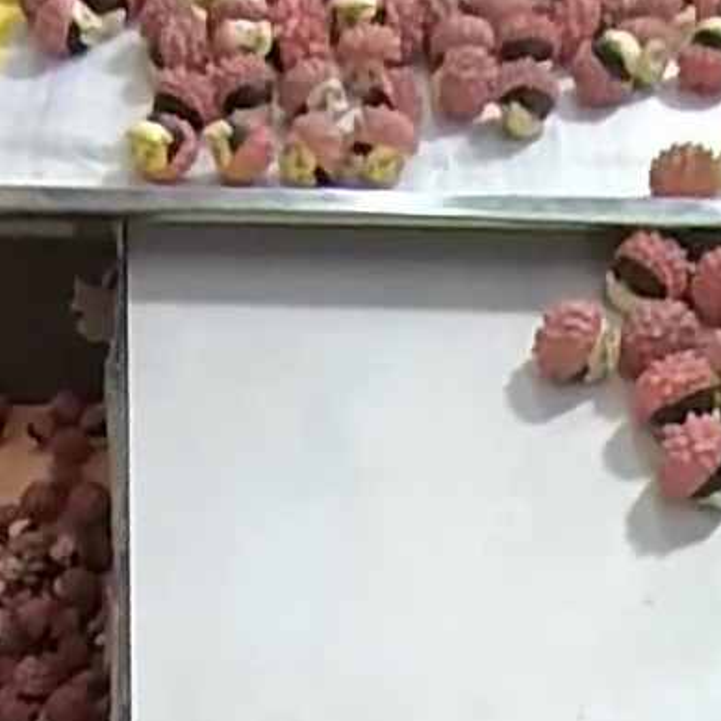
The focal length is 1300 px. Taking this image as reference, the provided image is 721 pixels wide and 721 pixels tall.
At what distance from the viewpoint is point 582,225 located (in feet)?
1.221

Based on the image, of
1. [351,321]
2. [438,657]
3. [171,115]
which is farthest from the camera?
[171,115]

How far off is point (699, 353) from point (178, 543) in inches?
5.42

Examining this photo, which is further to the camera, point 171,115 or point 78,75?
point 78,75

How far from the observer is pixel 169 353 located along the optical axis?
1.158 feet

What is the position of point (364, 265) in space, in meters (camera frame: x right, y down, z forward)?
(0.001, -0.027, 0.379)

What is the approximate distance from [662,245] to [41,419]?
47.6 cm

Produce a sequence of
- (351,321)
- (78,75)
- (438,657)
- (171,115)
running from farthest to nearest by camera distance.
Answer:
(78,75) > (171,115) > (351,321) > (438,657)

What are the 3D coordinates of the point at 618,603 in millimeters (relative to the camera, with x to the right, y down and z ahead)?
(58, 54, 287)

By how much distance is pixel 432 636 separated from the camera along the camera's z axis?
280mm

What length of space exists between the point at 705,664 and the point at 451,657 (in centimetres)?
5.6

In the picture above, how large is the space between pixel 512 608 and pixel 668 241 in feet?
0.418

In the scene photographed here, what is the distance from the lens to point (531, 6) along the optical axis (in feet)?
1.507

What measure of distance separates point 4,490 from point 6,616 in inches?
4.88

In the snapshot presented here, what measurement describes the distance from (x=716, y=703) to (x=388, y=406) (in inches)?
4.50

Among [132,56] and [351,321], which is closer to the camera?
[351,321]

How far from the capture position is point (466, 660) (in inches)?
10.72

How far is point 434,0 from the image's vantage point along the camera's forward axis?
1.521 ft

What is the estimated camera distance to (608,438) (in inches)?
12.94

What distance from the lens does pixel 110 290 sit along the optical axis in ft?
1.331

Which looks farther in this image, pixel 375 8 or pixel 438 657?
pixel 375 8

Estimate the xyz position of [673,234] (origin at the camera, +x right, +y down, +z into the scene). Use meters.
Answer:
(0.086, -0.034, 0.363)

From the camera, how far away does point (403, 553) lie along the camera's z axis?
0.299 meters
